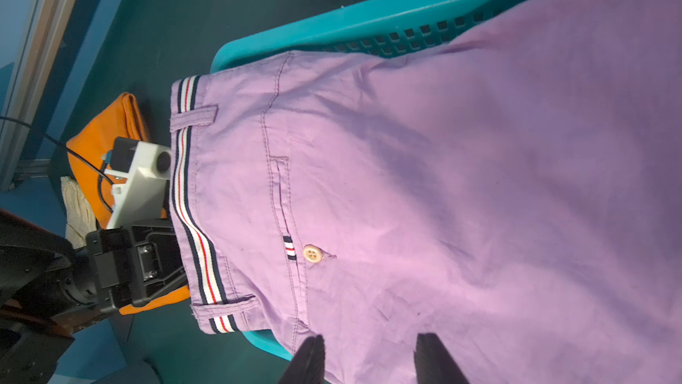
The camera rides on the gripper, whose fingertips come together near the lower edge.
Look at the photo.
How much must you move, and which ways, to put your fingers on the lilac cloth at (436, 184)?
4.2 cm right, 3.1 cm up, 8.1 cm forward
